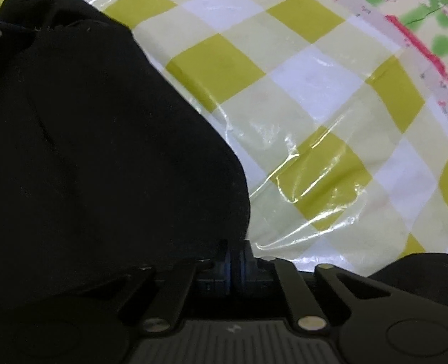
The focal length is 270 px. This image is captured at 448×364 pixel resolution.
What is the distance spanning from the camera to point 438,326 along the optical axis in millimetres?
42

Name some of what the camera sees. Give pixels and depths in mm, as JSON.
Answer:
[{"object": "checked cloth", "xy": [308, 86], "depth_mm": 181}, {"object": "pants", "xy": [76, 140], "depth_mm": 161}]

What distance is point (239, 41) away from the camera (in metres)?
0.189

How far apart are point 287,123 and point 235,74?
0.053 meters

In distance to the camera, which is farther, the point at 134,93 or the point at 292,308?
the point at 134,93

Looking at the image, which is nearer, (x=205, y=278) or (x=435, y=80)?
(x=205, y=278)

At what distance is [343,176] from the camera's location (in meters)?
0.166

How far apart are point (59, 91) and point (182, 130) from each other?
0.345 feet

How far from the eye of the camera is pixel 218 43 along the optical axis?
0.617ft

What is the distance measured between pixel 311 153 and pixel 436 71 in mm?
202

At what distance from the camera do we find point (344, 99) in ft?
0.589

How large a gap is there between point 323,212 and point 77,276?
16.0 cm

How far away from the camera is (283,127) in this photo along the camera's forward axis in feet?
0.565

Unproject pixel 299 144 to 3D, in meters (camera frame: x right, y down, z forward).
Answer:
(0.050, -0.025, 0.170)

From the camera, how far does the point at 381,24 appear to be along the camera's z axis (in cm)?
20.6

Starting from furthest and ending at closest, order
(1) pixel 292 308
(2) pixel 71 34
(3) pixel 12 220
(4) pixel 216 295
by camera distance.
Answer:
1. (2) pixel 71 34
2. (3) pixel 12 220
3. (4) pixel 216 295
4. (1) pixel 292 308

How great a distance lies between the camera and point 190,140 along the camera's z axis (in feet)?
0.550

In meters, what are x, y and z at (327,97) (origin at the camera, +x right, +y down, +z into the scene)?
(0.076, -0.063, 0.179)
